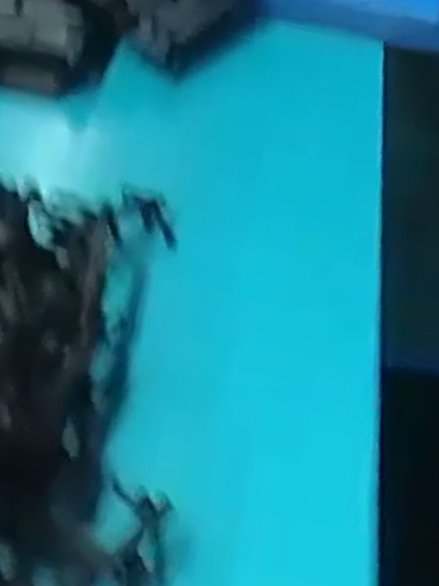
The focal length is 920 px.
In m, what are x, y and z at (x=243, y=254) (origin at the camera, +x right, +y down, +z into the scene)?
(0.011, -0.018, 0.432)

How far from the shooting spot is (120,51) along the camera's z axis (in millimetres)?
418

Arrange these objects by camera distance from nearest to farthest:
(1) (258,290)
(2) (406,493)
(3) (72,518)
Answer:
(3) (72,518) < (1) (258,290) < (2) (406,493)

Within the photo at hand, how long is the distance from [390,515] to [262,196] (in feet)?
2.702

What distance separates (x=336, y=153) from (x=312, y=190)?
2.1cm

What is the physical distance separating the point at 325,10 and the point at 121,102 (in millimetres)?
114

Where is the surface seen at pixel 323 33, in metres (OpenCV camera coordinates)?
(0.052, -0.129, 0.446)

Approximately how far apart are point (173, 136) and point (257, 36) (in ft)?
0.215

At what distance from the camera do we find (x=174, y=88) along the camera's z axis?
43.0 centimetres

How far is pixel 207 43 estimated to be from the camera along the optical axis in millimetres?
435

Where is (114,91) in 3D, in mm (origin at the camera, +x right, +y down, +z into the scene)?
(-49, -94, 421)

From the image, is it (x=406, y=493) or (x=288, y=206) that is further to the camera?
(x=406, y=493)

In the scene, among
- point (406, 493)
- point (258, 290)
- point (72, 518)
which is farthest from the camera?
point (406, 493)

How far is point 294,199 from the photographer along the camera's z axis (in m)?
0.440

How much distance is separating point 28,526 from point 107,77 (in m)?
0.211

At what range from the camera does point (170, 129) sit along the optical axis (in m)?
0.431

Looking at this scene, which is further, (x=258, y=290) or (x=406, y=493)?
(x=406, y=493)

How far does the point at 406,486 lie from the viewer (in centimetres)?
119.5

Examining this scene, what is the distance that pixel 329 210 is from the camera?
0.435m

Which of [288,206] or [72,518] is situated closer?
[72,518]

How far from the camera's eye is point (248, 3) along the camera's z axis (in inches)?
17.15

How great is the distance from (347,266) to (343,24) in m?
0.123

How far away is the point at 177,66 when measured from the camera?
1.405 feet
